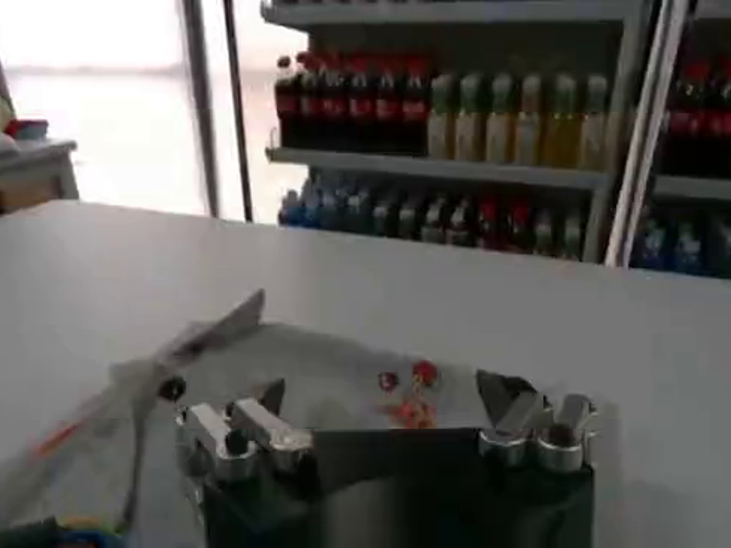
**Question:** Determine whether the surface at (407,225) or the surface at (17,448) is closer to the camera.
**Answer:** The surface at (17,448).

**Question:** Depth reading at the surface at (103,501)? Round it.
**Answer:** 23 cm.

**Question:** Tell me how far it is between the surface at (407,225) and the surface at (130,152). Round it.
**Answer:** 174 cm.

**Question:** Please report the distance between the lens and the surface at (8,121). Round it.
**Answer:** 120 cm.

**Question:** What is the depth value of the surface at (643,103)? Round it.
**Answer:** 97 cm.

